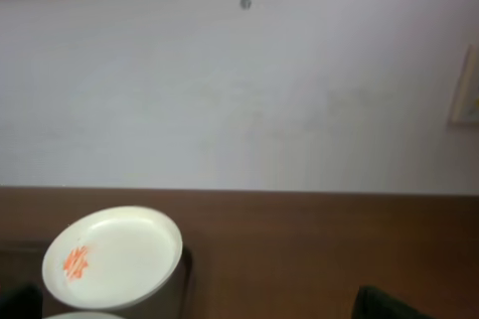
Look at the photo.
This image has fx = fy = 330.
Along the line the hand is pointing, how far ahead of the fingertips does the white plate at column 112, row 257 lie?
1. 0.306 m 2. 0.466 m
Answer: 1.
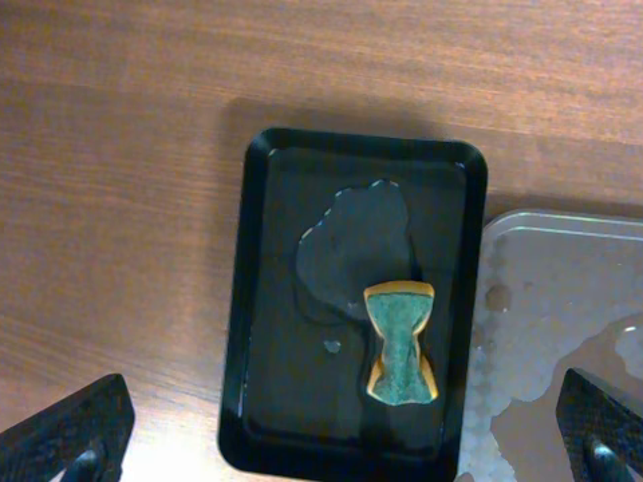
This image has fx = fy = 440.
Along the line the hand is pointing, how far ahead of the fingertips does the black tray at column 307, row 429 lie?
1. 0.193 m 2. 0.137 m 3. 0.272 m
Answer: 1.
